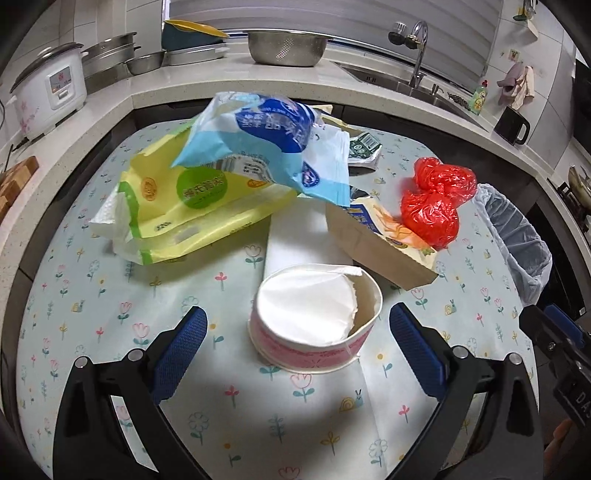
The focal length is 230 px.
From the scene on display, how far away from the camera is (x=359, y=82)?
1.559 feet

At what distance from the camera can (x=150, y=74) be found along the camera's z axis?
0.50 meters

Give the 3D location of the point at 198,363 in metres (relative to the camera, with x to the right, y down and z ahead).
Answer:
(-0.074, 0.093, 0.142)

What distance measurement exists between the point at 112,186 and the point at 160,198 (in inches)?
7.81

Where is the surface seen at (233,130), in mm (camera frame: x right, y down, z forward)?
(-38, -65, 122)

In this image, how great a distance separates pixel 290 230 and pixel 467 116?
0.99 metres

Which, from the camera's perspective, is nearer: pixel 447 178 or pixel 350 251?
pixel 350 251

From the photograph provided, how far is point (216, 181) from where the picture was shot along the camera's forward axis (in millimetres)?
190

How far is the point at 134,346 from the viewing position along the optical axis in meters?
0.14

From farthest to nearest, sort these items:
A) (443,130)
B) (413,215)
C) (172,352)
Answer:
(443,130)
(413,215)
(172,352)

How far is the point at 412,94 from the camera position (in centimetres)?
77.5

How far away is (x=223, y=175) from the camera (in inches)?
7.61

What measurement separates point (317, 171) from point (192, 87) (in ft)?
1.38

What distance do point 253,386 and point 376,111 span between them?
557 mm

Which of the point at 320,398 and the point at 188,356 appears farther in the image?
the point at 320,398

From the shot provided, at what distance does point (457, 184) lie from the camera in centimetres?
22.3

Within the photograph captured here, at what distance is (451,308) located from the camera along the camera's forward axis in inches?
7.37

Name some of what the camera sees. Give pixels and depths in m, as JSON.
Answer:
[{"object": "flowered tablecloth", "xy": [111, 314], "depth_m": 0.149}, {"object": "pink paper cup", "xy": [314, 325], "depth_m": 0.096}]
